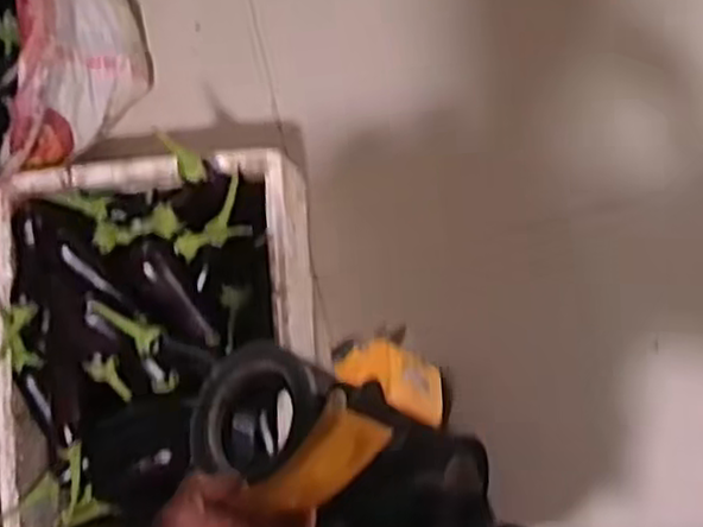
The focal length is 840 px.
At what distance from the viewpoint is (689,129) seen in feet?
4.499

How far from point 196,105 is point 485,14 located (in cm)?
52.7

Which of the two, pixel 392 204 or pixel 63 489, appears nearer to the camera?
pixel 63 489

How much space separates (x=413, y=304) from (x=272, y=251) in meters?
0.362

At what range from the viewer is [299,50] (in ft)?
4.778

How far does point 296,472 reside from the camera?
1.796ft

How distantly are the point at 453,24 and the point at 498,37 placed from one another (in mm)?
81

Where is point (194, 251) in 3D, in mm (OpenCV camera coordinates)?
(-227, -18, 1203)

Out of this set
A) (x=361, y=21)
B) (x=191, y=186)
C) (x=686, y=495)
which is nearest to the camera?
(x=191, y=186)

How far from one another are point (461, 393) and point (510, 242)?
27.3 centimetres

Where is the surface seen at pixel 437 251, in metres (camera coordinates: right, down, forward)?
(0.150, -0.022, 1.460)

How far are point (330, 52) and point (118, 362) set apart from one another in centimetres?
64.3

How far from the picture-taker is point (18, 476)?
119.5 cm

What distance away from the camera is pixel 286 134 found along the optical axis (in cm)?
145.7

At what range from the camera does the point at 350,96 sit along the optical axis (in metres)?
1.455

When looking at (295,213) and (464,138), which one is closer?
(295,213)

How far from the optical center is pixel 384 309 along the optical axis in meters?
1.452

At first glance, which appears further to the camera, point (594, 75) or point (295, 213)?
point (594, 75)

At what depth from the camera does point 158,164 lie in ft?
4.036

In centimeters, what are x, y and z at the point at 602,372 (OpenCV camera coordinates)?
(41.6, 18.0, 138.9)

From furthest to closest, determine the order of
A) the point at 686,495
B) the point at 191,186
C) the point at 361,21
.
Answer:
1. the point at 361,21
2. the point at 686,495
3. the point at 191,186

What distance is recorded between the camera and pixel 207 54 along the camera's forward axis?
1.485 m

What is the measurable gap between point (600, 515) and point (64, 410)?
842 millimetres
